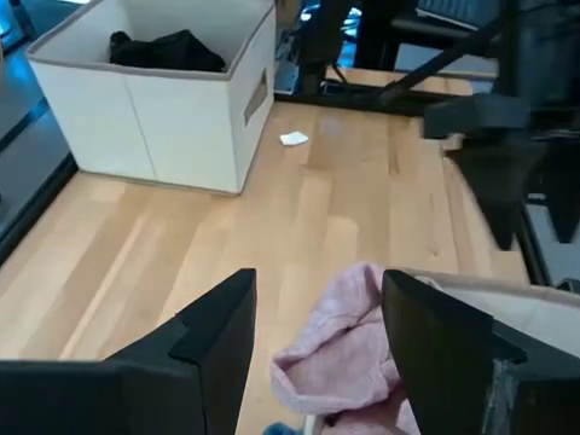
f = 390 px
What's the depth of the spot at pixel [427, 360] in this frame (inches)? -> 3.1in
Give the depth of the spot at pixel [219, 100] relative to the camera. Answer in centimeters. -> 50.1cm
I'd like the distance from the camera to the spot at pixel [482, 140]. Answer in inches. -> 9.6in
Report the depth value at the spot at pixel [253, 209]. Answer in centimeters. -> 61.9cm
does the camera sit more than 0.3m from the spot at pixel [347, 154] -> yes
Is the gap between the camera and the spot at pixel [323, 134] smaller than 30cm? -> no
